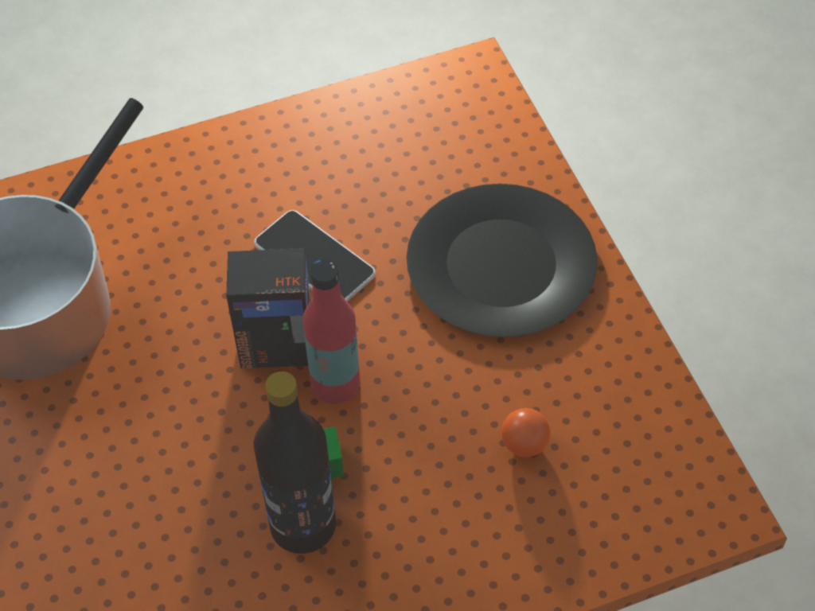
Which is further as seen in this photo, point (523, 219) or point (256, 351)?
point (523, 219)

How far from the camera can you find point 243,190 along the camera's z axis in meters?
1.98

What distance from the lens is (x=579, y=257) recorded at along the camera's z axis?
6.221 feet

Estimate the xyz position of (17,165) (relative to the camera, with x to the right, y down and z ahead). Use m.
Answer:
(-0.748, -0.268, 2.853)

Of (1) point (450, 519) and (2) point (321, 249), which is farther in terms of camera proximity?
(2) point (321, 249)

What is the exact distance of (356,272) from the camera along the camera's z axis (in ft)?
6.21

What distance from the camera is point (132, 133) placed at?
2896mm

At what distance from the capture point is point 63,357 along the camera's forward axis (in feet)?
5.92

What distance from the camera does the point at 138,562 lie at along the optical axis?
1675mm

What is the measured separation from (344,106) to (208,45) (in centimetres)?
104.4

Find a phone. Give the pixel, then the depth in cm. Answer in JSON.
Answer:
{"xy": [316, 249], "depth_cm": 191.4}

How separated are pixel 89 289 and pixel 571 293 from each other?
59.1 cm

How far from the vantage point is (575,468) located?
173.6cm

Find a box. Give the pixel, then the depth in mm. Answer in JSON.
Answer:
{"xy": [268, 306], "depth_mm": 1715}

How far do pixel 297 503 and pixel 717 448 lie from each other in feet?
1.68

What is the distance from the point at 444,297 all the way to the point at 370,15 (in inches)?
53.06

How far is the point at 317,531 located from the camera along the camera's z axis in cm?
164.6

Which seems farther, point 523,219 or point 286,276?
point 523,219

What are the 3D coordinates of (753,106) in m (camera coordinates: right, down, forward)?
(0.677, -0.390, 2.913)
